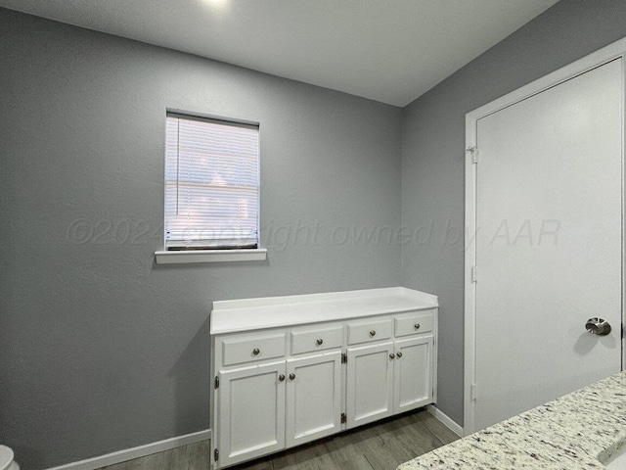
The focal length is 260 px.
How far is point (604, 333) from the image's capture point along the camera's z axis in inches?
47.4

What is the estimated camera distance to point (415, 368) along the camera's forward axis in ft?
6.59

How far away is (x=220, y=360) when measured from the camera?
1.47m

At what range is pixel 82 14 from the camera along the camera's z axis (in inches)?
59.0

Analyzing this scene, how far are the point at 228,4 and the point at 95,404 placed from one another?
2.44 meters

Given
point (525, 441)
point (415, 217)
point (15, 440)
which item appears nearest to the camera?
point (525, 441)

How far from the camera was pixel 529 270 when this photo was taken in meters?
1.53

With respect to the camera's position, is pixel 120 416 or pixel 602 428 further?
pixel 120 416

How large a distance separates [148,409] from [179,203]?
1.36 meters

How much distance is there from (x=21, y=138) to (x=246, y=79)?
1.39 m

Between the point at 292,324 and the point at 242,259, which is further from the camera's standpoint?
the point at 242,259

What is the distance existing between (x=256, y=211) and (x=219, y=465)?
1.57 metres

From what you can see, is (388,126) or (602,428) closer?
(602,428)

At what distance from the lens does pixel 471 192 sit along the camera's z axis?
6.11 feet

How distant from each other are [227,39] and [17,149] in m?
1.37

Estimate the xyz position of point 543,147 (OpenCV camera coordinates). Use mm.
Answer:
(1275, -485, 1459)

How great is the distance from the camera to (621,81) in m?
1.18

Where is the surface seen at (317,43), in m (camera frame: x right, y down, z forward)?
(0.03, -1.25, 1.72)

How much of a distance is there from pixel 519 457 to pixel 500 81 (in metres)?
1.99

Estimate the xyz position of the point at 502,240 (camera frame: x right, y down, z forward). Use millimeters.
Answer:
(1207, 34, 1681)

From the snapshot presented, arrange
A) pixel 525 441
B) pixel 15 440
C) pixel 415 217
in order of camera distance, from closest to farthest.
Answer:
pixel 525 441, pixel 15 440, pixel 415 217

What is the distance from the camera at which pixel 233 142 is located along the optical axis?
1.97m

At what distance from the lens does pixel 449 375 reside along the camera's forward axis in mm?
2002
